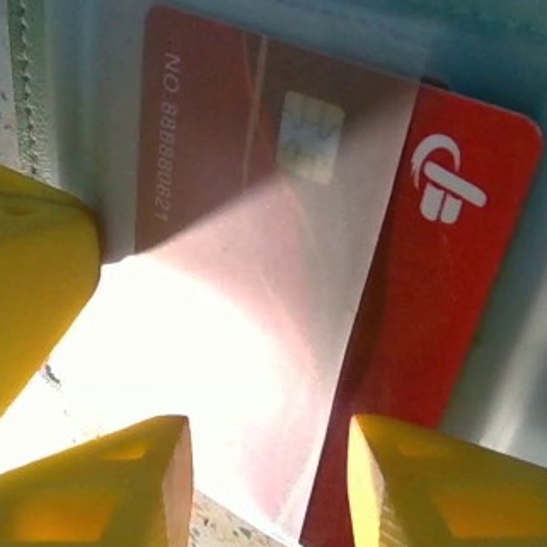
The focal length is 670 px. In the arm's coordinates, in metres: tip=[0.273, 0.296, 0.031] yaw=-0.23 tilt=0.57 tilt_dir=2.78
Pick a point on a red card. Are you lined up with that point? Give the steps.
Red card: pixel (443, 280)
Spot straight below the gripper: (313, 398)
Offset right in the picture ~ 0.018 m
Offset up in the picture ~ 0.027 m
Picture right, in the arm's axes = (cos(yaw), sin(yaw)) = (cos(-0.23), sin(-0.23)) = (0.974, -0.228)
Picture up, in the arm's axes = (-sin(yaw), cos(yaw)) = (0.228, 0.974)
Move = offset right * picture right + offset up * picture up = 0.018 * (0.974, -0.228) + 0.027 * (0.228, 0.974) = (0.024, 0.022) m
Goal = tip + move = (0.273, 0.296) + (0.024, 0.022) = (0.297, 0.318) m
Length of the move = sqrt(0.024**2 + 0.022**2) = 0.033 m
Lined up (within 0.02 m)? 0.033 >= 0.02, so no
